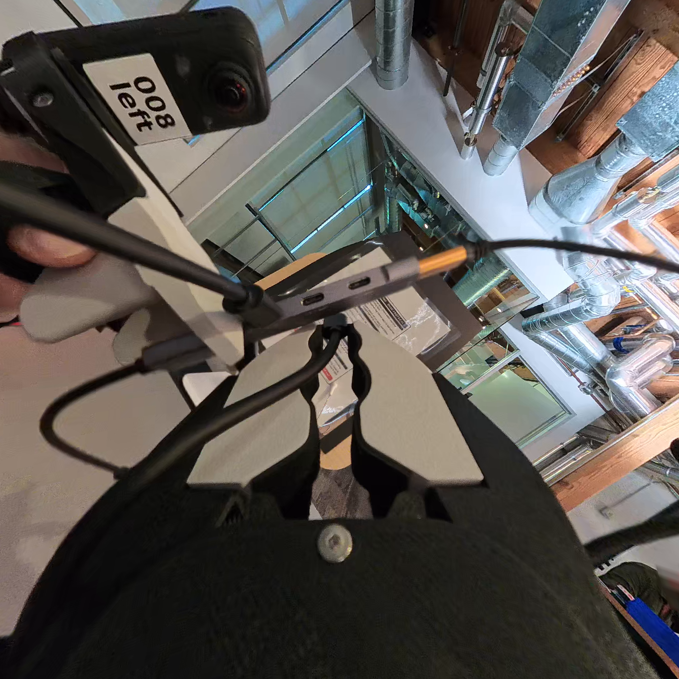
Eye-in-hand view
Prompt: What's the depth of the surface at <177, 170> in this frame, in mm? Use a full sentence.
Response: Along the camera's viewing axis, the surface at <177, 170> is 2982 millimetres out.

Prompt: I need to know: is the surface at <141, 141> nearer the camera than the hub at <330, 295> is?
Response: no

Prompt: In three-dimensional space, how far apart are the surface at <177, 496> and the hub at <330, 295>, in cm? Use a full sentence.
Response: The actual distance between the surface at <177, 496> and the hub at <330, 295> is close to 7.6 centimetres.

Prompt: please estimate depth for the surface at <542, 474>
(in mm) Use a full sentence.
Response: Along the camera's viewing axis, the surface at <542, 474> is 3991 millimetres out.

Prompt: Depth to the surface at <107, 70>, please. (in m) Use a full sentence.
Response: From where the picture was taken, the surface at <107, 70> is about 0.131 metres away.

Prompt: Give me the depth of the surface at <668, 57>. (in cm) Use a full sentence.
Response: Looking through the camera, the surface at <668, 57> is about 177.6 centimetres away.

